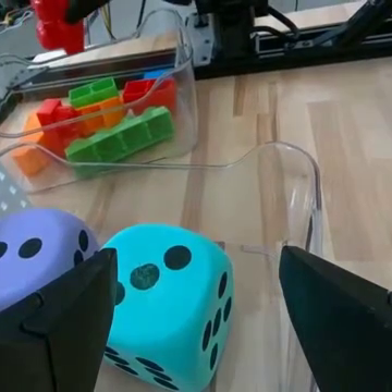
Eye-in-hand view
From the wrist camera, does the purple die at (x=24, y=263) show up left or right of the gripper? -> left
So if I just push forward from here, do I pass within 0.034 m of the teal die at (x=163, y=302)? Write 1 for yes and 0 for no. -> 0
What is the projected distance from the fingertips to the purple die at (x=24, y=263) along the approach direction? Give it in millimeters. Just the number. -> 108
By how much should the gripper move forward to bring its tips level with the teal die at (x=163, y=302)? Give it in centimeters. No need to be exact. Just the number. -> 7
